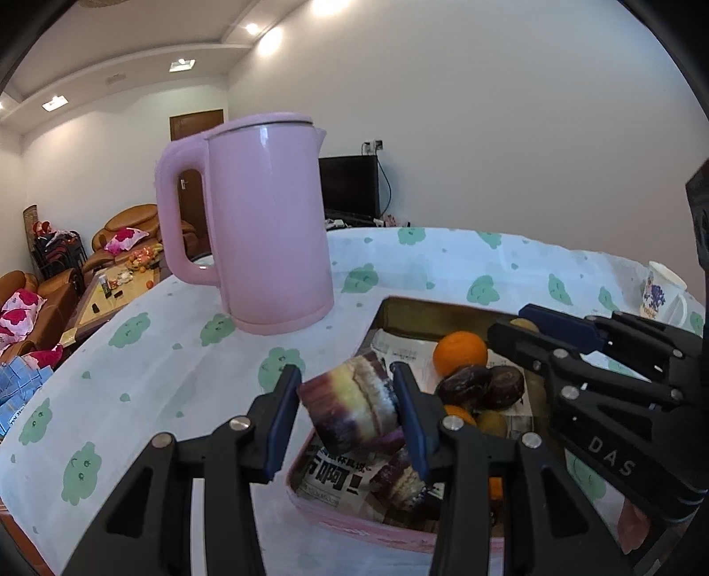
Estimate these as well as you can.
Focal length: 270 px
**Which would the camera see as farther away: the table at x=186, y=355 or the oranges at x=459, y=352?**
That's the table.

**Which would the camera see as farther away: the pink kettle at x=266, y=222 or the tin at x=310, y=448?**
That's the pink kettle.

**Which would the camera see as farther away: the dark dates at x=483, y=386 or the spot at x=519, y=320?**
That's the dark dates at x=483, y=386.

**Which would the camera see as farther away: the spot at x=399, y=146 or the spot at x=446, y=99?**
That's the spot at x=399, y=146.

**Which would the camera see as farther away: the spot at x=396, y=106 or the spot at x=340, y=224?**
That's the spot at x=340, y=224.

